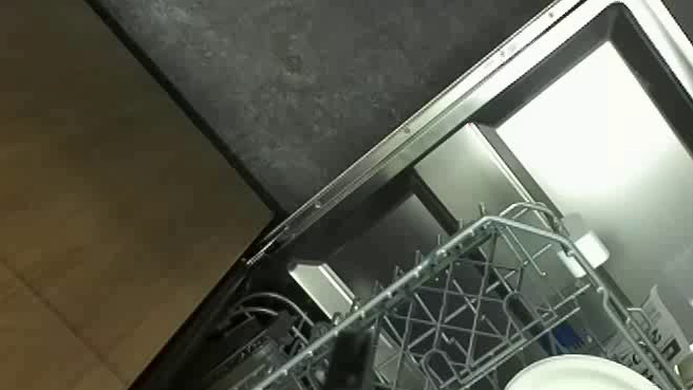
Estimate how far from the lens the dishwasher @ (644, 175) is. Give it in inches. 40.4
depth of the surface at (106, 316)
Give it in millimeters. 698
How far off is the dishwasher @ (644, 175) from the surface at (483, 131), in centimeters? 22.9
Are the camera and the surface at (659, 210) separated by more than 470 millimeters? yes
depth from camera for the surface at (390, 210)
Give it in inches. 43.3
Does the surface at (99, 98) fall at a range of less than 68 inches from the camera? yes
